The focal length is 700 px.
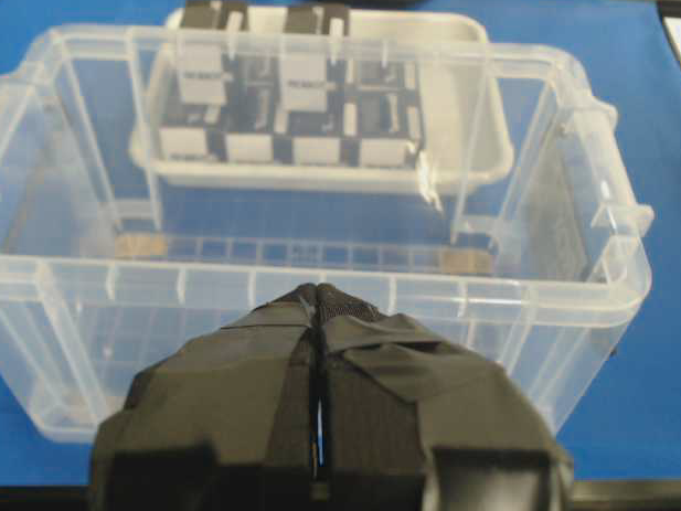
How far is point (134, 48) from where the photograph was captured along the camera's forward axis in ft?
1.296

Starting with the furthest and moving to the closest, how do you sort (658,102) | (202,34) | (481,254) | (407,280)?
(658,102), (481,254), (202,34), (407,280)

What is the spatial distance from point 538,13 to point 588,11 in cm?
6.1

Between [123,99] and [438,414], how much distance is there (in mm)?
392

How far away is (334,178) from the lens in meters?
0.504

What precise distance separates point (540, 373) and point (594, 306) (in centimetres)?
7.2

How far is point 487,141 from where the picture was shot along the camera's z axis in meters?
0.457

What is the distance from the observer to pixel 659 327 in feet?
1.595

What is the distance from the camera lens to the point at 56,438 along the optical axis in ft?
1.324

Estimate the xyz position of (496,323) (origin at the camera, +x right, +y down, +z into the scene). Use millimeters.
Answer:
(69, 30, 311)

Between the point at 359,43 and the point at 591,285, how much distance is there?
0.196m

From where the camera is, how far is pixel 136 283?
11.45 inches

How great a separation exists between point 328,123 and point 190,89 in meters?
0.091

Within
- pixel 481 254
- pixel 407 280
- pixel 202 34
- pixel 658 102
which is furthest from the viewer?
pixel 658 102

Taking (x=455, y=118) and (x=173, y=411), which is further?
(x=455, y=118)

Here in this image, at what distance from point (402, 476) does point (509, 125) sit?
0.397m

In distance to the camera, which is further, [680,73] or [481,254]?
[680,73]

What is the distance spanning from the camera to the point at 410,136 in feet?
1.541

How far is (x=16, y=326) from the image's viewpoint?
1.071 feet

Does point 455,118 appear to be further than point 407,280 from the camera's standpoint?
Yes

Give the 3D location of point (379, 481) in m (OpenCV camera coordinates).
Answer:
(0.004, 0.024, 0.074)

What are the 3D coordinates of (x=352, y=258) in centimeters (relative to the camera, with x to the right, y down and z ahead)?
(0.9, 0.2, 50.6)

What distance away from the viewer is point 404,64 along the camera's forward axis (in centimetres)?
42.1
